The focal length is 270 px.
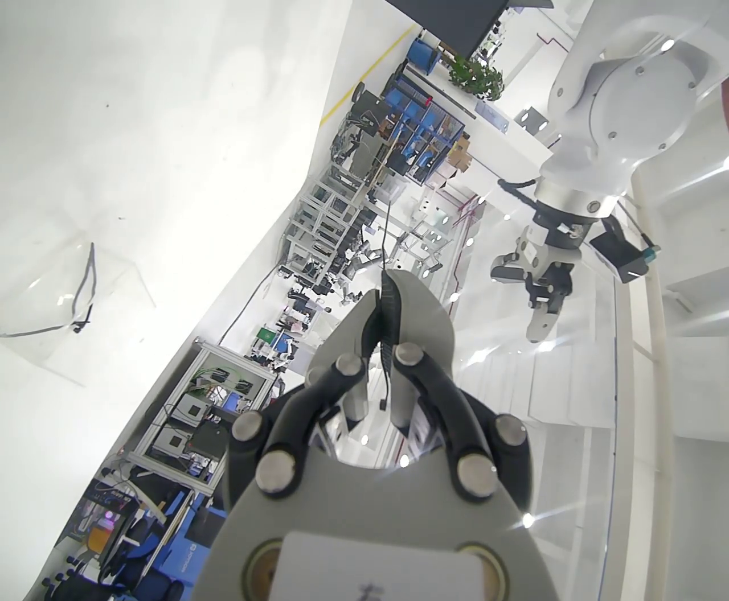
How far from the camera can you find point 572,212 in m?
0.252

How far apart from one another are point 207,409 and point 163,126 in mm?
3472

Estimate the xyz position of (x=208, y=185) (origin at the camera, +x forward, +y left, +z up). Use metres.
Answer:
(0.328, 0.207, 0.128)

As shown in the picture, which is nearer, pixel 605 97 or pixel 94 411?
pixel 605 97

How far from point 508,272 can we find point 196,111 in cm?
40.7

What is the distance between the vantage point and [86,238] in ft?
0.655

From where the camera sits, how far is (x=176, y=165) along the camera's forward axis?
0.254 metres

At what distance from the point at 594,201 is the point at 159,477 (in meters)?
4.075

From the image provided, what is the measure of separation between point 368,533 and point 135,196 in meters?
0.306

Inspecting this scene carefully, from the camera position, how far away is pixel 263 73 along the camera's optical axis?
0.297 meters

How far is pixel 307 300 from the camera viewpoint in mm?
5859

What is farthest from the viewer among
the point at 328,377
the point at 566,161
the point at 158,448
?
the point at 158,448

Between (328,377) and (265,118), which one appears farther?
(265,118)

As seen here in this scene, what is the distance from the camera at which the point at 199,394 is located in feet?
9.745

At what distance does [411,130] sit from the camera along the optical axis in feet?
16.115

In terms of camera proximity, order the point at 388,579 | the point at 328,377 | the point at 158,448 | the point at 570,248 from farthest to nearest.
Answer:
the point at 158,448, the point at 570,248, the point at 328,377, the point at 388,579

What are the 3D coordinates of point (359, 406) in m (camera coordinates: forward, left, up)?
(0.091, 0.004, -0.039)

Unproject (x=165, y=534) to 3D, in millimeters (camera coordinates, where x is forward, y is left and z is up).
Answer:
(2317, 2008, -2349)

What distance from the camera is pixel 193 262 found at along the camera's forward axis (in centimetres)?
40.3

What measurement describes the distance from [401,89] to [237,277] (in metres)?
4.373

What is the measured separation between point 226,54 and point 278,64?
0.102 m

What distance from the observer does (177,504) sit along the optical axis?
2.563 m

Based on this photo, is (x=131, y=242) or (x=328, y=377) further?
(x=131, y=242)
